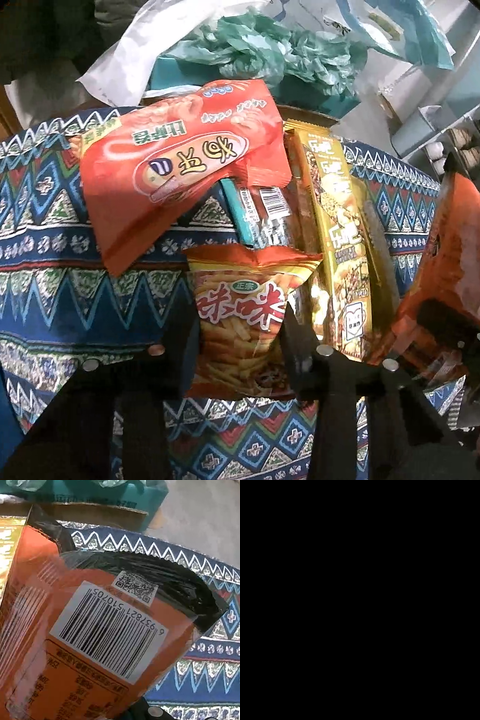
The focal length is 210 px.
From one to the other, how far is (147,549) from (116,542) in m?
0.04

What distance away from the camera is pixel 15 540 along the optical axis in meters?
0.16

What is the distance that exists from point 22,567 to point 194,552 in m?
0.23

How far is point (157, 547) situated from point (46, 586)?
191 millimetres

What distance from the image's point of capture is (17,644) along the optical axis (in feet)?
0.22

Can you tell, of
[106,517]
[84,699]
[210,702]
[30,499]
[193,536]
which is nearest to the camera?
[84,699]

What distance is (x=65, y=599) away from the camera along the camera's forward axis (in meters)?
0.07

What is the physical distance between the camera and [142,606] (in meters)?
0.07

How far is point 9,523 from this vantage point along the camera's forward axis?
0.542 feet

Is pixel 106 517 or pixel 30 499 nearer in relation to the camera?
pixel 30 499

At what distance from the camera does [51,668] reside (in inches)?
2.53

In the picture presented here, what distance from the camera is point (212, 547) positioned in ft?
2.83

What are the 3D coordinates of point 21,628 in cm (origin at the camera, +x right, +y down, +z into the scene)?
(-3.4, 1.0, 6.7)

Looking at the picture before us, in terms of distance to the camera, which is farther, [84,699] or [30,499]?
[30,499]

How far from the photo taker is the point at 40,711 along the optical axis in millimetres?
64

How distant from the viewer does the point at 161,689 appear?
0.679 feet

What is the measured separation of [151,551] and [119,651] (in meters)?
0.19

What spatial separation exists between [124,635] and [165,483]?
0.34m

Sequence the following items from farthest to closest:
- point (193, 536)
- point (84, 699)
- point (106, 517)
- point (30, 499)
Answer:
point (193, 536)
point (106, 517)
point (30, 499)
point (84, 699)

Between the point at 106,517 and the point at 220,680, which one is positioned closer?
the point at 220,680

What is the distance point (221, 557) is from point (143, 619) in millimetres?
931

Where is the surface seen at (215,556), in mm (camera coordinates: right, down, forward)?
(424, -186, 843)

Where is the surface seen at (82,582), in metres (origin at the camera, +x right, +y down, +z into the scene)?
(-0.012, -0.006, 0.069)
